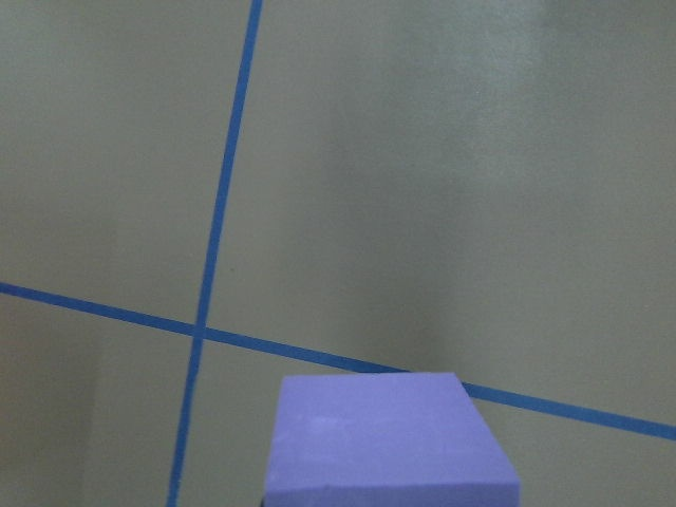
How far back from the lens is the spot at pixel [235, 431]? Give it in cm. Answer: Around 42.9 centimetres.
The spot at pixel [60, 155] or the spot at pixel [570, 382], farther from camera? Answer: The spot at pixel [60, 155].
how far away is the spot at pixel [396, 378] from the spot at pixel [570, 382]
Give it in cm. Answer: Around 27.5 centimetres.
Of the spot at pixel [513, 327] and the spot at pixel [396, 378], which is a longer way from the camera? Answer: The spot at pixel [513, 327].
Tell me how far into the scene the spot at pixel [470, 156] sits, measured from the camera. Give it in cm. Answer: Around 40.2 centimetres.
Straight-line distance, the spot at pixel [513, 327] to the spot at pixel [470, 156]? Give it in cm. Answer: Around 14.4 centimetres.
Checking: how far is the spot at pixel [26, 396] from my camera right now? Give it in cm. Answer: Around 47.6 centimetres.
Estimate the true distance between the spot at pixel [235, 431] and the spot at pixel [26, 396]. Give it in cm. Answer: Around 22.0 centimetres.
